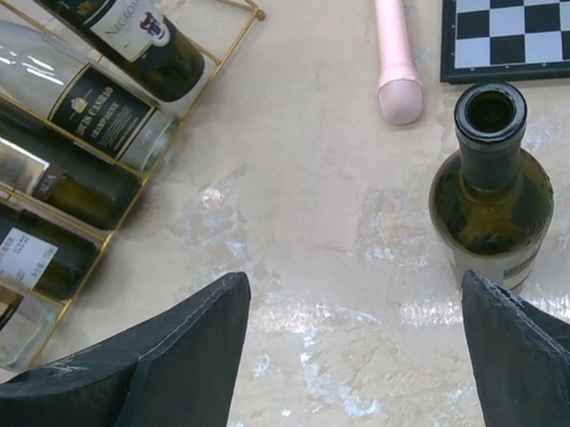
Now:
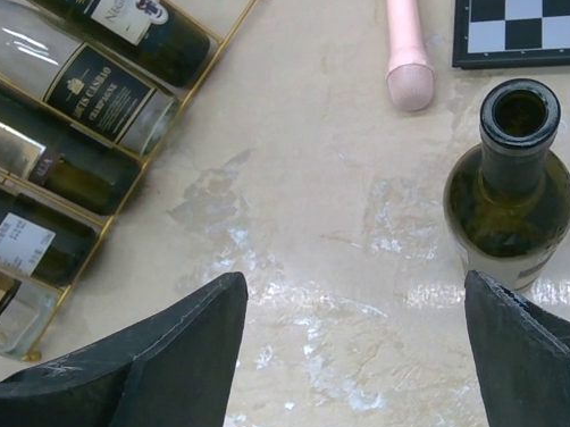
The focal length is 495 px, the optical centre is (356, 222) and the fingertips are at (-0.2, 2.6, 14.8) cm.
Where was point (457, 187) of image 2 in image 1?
[441, 190]
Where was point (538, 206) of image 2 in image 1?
[517, 204]
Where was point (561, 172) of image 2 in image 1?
[538, 172]
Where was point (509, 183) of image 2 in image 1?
[486, 179]
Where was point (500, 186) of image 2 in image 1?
[478, 184]
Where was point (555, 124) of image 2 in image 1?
[522, 121]
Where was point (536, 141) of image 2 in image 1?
[505, 136]
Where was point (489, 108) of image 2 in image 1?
[462, 108]
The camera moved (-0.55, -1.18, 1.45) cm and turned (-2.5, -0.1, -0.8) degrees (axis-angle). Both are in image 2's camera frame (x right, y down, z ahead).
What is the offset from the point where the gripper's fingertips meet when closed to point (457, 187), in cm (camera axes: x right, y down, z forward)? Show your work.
Match in image 1: (441, 190)
Lens distortion: small
With the camera's turn undone = (441, 190) rotated by (2.5, 0.1, 0.8) degrees = (443, 169)
Disparity in y = 169 - 187 = -18 px
Pixels from centre = 169 - 222 = -53 px
Depth = (focal length * move down - pixels from centre * move ahead) / disparity = (495 * (-1.18) - (-53) * 1.45) / (-18) = (-584.1 - (-76.85)) / (-18) = -507.25 / (-18) = 28.2 cm
Right of the camera = (x - centre x) * depth / focal length = (457 - 356) * 28.2 / 495 = 5.8 cm
Down from the camera = (y - centre y) * depth / focal length = (187 - 222) * 28.2 / 495 = -2.0 cm
From the fingertips = (right, down, depth) - fingertips = (5.8, -2.0, 28.2) - (-0.2, 2.6, 14.8) = (6.0, -4.6, 13.4) cm
If I closed now, would that point be between the fingertips? no
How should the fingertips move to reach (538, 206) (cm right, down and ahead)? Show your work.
Match in image 1: (517, 204)
Lens distortion: small
With the camera's turn undone = (517, 204) rotated by (2.5, 0.1, 0.8) degrees = (519, 185)
Disparity in y = 185 - 206 = -21 px
Pixels from centre = 185 - 222 = -37 px
Depth = (focal length * move down - pixels from centre * move ahead) / disparity = (495 * (-1.18) - (-37) * 1.45) / (-21) = (-584.1 - (-53.65)) / (-21) = -530.45 / (-21) = 25.3 cm
Right of the camera = (x - centre x) * depth / focal length = (538 - 356) * 25.3 / 495 = 9.3 cm
Down from the camera = (y - centre y) * depth / focal length = (206 - 222) * 25.3 / 495 = -0.8 cm
From the fingertips = (right, down, depth) - fingertips = (9.3, -0.8, 25.3) - (-0.2, 2.6, 14.8) = (9.5, -3.4, 10.5) cm
If I closed now, would that point be between the fingertips? no
